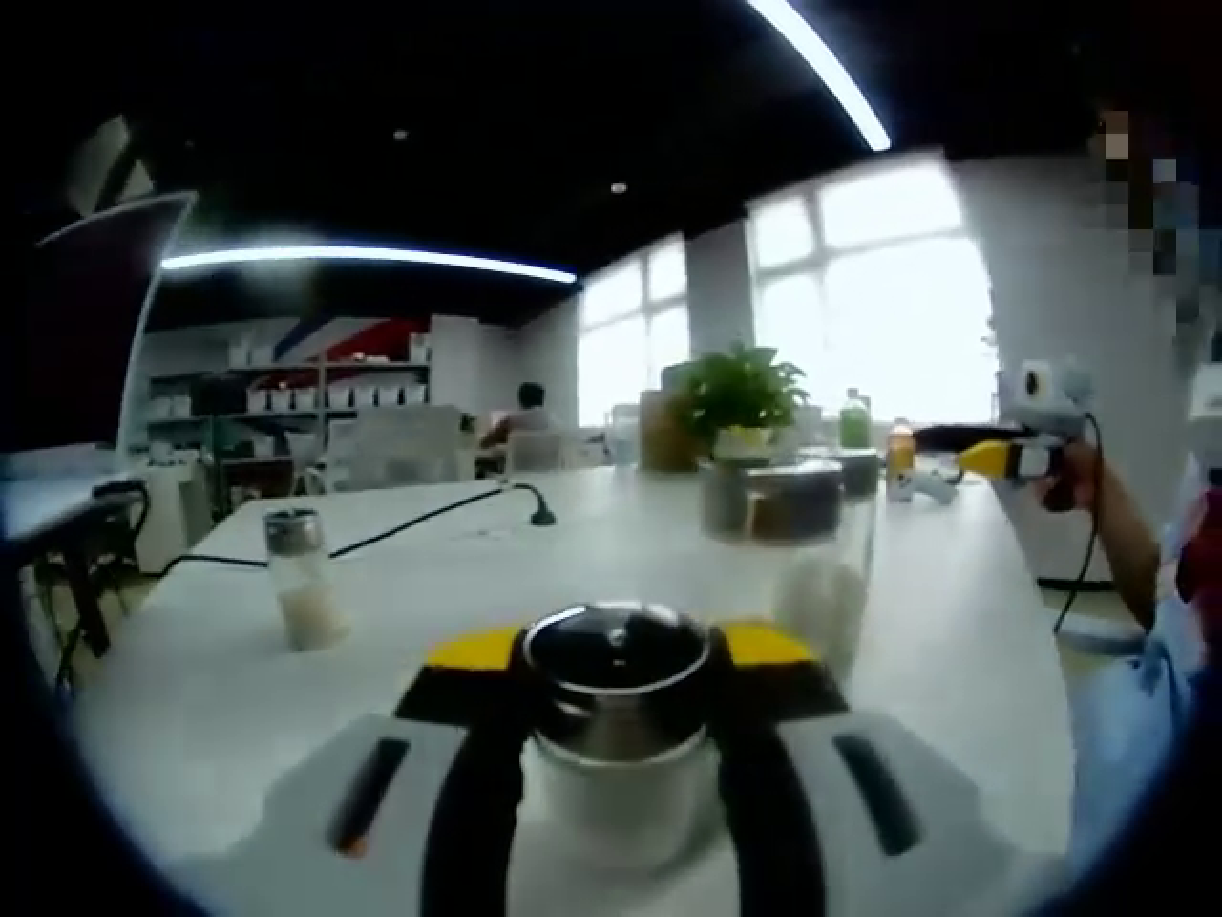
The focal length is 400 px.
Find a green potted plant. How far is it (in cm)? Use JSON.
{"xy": [739, 396], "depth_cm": 100.4}
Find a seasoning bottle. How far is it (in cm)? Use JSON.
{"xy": [298, 562], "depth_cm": 18.5}
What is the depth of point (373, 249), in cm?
265.6
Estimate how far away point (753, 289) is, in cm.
275.8
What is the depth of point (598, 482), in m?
1.031
